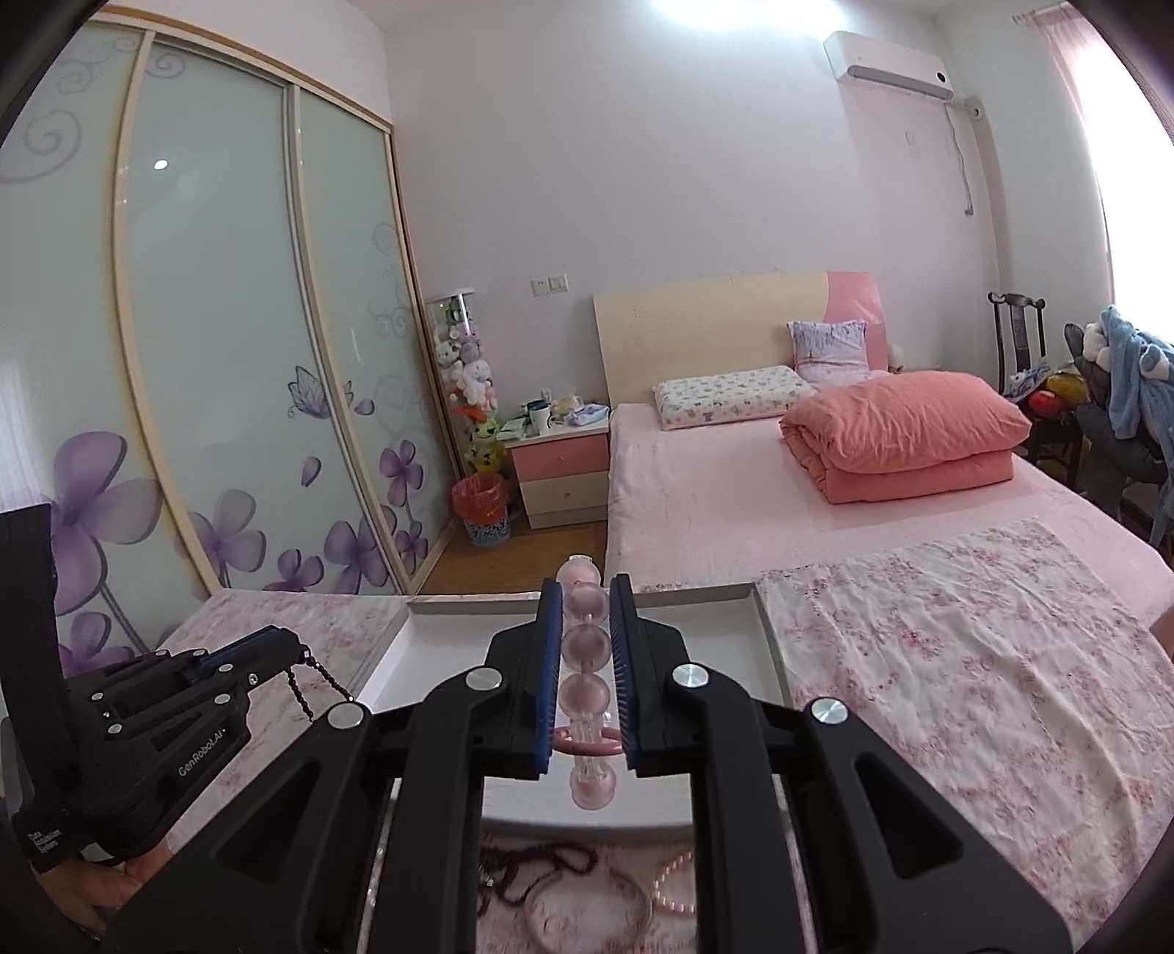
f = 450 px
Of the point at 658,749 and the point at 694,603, the point at 658,749 is higher.
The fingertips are 7.2 inches off the work surface.
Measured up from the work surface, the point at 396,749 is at 8.0 inches.
